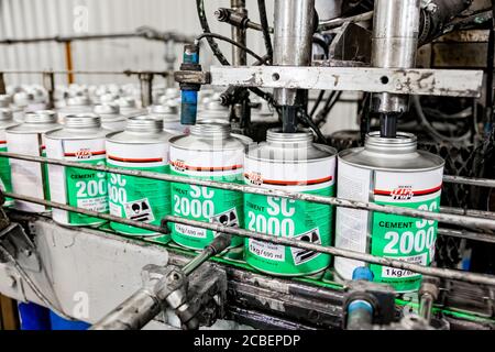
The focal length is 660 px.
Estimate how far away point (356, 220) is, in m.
0.721
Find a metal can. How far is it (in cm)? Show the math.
Location: (389, 188)
Edge pixels: (385, 282), (398, 132)
Size in pixels = sqrt((398 - 385)^2 + (282 - 132)^2) = 151 px
Actual size: about 16.3 cm
Depth = focal length * actual size / size in pixels = 660 * 16.3 / 151 = 71.2 cm
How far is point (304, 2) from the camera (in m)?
0.732
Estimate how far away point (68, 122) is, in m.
0.903
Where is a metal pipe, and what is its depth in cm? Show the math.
Location: (131, 312)
Edge pixels: (90, 329), (157, 299)
Size in pixels = sqrt((157 - 90)^2 + (329 - 299)^2) = 73 px
Actual size: about 7.1 cm
Depth = focal length * actual size / size in pixels = 660 * 7.1 / 73 = 64.2 cm
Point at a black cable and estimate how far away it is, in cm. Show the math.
Location: (232, 43)
Edge pixels: (202, 33), (265, 58)
Size in pixels = sqrt((265 - 202)^2 + (58 - 33)^2) = 68 px
Actual size: about 8.9 cm
Depth = focal length * actual size / size in pixels = 660 * 8.9 / 68 = 86.4 cm
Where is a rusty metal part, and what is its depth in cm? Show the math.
Location: (353, 79)
Edge pixels: (188, 77), (481, 84)
Size in pixels = sqrt((481 - 188)^2 + (84 - 77)^2) = 293 px
Actual size: about 30.9 cm
Depth = focal length * actual size / size in pixels = 660 * 30.9 / 293 = 69.6 cm
